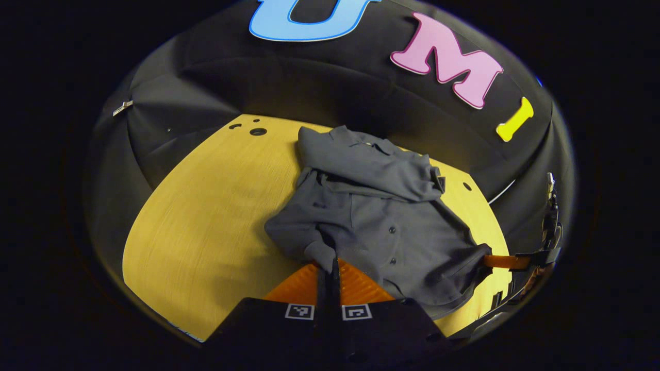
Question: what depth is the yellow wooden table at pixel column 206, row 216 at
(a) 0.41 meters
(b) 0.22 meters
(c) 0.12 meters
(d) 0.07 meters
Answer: (b) 0.22 meters

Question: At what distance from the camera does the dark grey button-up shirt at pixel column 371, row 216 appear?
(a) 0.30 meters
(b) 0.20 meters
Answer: (a) 0.30 meters

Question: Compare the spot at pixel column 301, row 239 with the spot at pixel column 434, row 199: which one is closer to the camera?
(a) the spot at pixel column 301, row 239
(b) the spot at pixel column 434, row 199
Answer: (a) the spot at pixel column 301, row 239

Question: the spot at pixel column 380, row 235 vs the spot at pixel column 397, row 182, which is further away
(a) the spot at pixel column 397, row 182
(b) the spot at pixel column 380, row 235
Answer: (a) the spot at pixel column 397, row 182

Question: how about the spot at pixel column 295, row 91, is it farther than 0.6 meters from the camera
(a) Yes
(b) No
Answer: (b) No

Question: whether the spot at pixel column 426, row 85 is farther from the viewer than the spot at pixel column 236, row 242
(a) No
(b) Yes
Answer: (b) Yes

